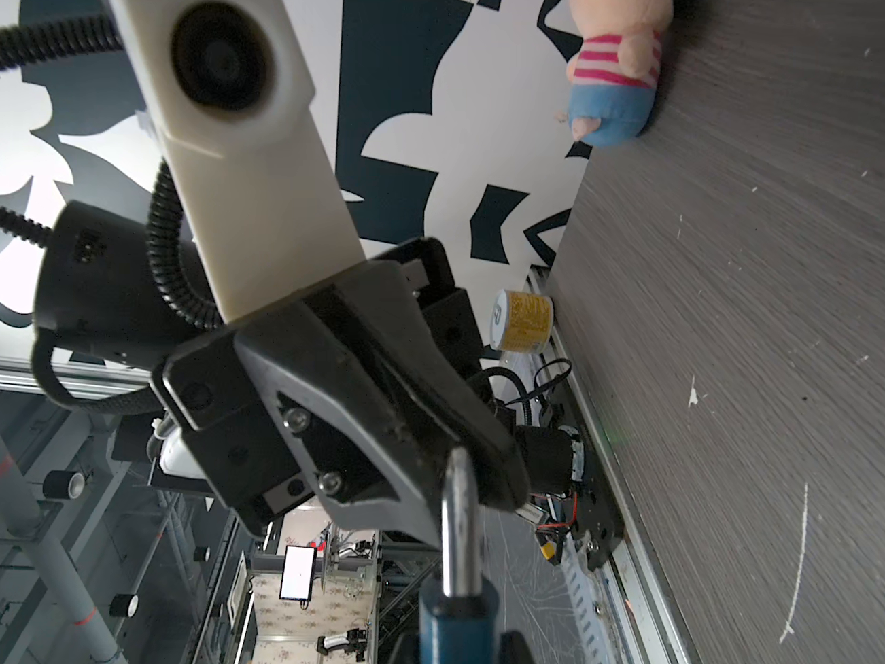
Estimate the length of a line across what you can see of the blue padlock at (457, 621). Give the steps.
Actual size ≈ 1.3 cm
Edge pixels: (419, 621), (498, 621)
Apparent size = 498 - 419 = 79 px
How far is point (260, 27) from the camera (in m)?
0.101
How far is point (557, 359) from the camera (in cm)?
55.0
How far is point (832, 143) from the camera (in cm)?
23.6
